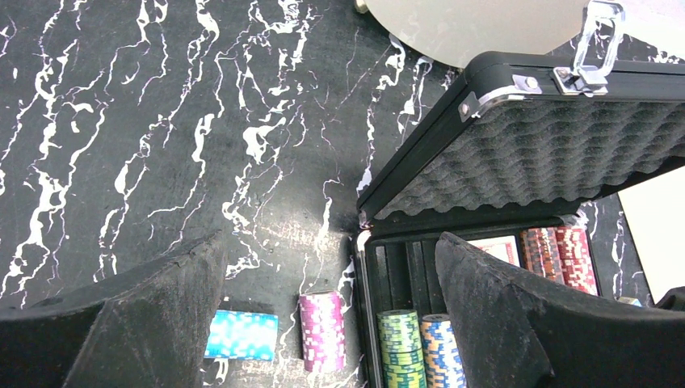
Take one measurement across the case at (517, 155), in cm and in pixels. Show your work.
Physical size ≈ 25.5 cm
Opposite edges: (358, 273), (644, 63)
Size in the image = √((644 - 358)² + (273 - 63)²) = 355 px
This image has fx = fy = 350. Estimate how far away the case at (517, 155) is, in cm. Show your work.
Depth = focal length × physical size / size in the image = 350 × 25.5 / 355 = 25.1 cm
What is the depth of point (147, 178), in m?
0.329
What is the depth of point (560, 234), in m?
0.404
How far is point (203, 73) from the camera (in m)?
0.360
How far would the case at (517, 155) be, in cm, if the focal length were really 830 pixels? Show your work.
Depth = focal length × physical size / size in the image = 830 × 25.5 / 355 = 59.6 cm
